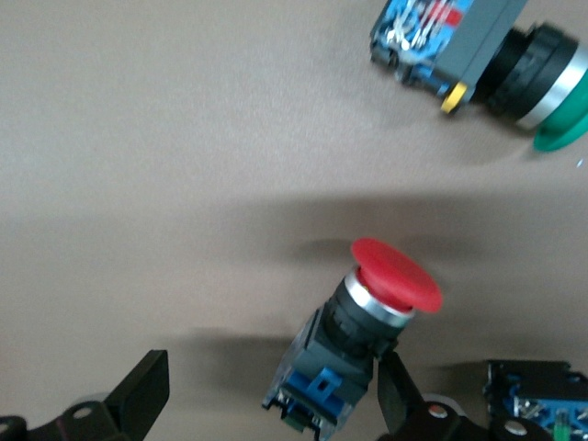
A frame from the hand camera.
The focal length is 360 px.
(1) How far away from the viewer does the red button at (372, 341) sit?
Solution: About 14.0 centimetres.
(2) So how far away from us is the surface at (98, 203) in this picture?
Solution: About 17.5 centimetres.
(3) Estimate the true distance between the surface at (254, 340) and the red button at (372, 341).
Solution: About 6.3 centimetres.
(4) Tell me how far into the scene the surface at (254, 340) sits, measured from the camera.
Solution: About 17.6 centimetres.
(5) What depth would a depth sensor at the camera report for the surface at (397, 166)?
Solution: About 15.2 centimetres.
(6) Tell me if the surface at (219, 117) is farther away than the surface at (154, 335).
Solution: No.
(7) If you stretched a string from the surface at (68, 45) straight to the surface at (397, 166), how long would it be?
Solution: About 16.0 centimetres.
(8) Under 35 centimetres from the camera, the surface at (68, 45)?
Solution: Yes.
